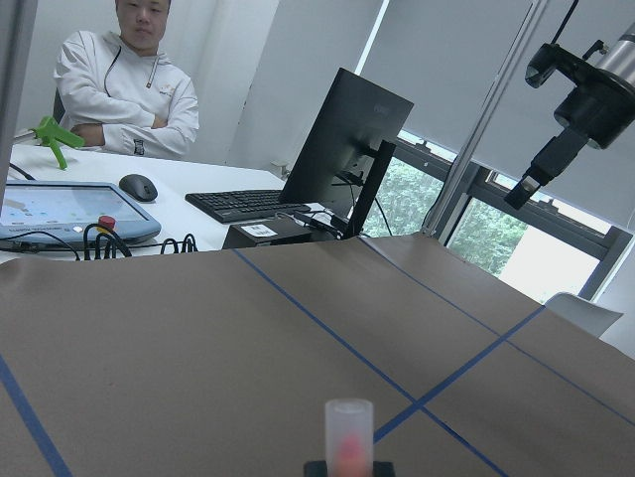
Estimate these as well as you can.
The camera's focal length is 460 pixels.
> Which has the lower depth value, the seated person seen at (124, 89) or the point at (465, 390)?
The point at (465, 390).
> From where this photo was taken, how far away is the point at (610, 126)? Round it.
52cm.
> delta depth the point at (164, 100) vs the point at (376, 270)? Round it.
72cm.
> Please tell me whether the point at (318, 431) or the point at (334, 130) is farther from the camera.
The point at (334, 130).
> How far is the point at (470, 134) from where the picture was taken? Round it.
132cm.
> Next, the distance between the point at (318, 431) and the seated person seen at (124, 89). Round it.
152cm.
